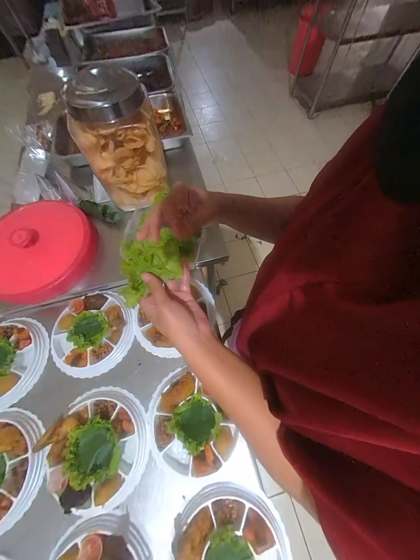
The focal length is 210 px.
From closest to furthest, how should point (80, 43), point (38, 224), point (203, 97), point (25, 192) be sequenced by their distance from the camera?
1. point (38, 224)
2. point (25, 192)
3. point (80, 43)
4. point (203, 97)

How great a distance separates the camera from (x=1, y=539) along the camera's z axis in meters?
0.436

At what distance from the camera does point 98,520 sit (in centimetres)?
41.3

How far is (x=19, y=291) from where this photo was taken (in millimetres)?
550

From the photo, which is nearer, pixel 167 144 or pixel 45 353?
pixel 45 353

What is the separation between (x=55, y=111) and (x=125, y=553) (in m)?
1.420

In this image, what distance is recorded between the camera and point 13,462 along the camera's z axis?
0.447 m

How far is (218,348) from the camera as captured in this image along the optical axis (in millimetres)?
262

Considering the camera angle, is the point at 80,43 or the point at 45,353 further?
the point at 80,43

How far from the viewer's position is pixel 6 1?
1.399m

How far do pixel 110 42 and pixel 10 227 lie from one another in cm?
127.1

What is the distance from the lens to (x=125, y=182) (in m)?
0.612

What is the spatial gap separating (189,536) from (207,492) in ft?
0.212

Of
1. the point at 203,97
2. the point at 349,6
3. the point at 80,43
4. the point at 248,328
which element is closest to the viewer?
the point at 248,328

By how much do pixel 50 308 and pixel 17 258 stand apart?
0.165 m

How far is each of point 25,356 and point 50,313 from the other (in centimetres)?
12.9

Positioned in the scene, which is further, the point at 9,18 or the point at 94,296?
the point at 9,18

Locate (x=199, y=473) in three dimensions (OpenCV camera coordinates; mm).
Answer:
(-21, 392, 415)

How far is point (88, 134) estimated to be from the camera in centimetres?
49.6

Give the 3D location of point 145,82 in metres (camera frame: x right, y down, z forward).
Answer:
(-0.321, -0.986, 1.024)

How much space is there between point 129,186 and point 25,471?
73.8cm

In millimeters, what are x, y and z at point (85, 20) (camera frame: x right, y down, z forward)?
(-564, -1180, 930)

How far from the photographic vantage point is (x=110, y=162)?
0.543m
